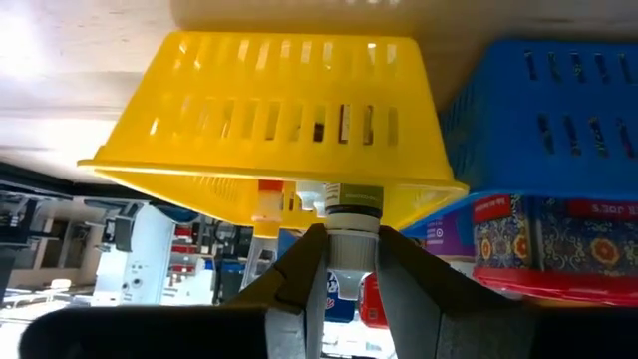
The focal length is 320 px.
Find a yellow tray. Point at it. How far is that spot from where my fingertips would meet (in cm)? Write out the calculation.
Where the fingertips would meet: pixel (351, 238), depth ~ 11.0 cm
Yellow tray: pixel (289, 108), depth ~ 9.4 cm
Ahead = object depth - fingertip depth = 9.4 - 11.0 = -1.6 cm
Right of the fingertips ~ -1.9 cm
Down from the fingertips ~ -4.1 cm
Total distance = sqrt(ahead**2 + right**2 + down**2) = sqrt((-1.6)**2 + (-1.9)**2 + (-4.1)**2) = 4.8 cm
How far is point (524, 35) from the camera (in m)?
0.108
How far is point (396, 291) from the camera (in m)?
0.082
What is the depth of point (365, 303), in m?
0.254
